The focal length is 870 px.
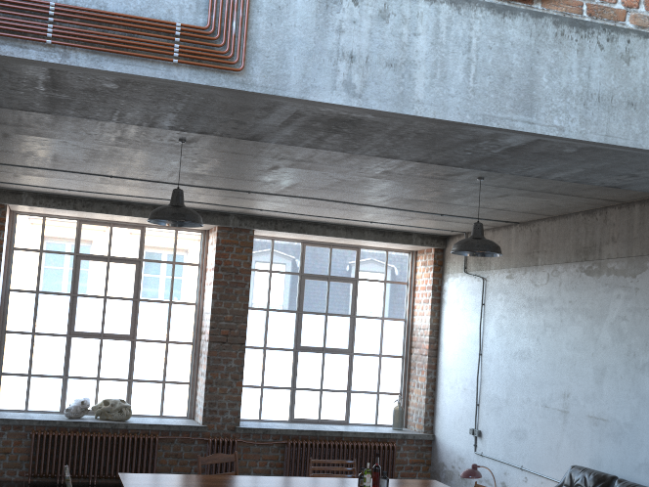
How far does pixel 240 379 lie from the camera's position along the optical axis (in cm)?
1251

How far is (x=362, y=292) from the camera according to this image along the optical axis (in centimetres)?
1401

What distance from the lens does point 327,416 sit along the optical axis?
13.7 metres

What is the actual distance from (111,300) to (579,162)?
892 cm

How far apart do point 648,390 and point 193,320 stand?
685 cm

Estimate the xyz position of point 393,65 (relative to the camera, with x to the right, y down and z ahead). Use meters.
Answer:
(0.35, -0.91, 4.45)

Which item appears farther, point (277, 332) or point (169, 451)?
point (277, 332)

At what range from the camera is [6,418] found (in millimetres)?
11463

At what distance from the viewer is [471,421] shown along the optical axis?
12.2m

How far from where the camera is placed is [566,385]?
10129 mm

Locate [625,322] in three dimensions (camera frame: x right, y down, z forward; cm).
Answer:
(317, 83, 923)

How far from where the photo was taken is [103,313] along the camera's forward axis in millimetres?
12716

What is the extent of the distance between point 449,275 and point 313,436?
10.5ft

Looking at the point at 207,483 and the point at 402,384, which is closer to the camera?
the point at 207,483

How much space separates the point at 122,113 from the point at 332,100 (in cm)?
127

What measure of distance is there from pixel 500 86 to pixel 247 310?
27.7 feet

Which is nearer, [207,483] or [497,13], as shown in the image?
[497,13]

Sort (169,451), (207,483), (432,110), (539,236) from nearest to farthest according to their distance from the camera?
(432,110) → (207,483) → (539,236) → (169,451)

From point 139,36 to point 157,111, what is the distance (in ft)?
2.38

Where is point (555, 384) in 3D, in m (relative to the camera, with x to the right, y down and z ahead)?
(2.74, 1.68, 10.34)

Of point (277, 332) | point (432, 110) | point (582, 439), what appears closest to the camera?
point (432, 110)

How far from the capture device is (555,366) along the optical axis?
34.0 feet

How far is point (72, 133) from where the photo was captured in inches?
304
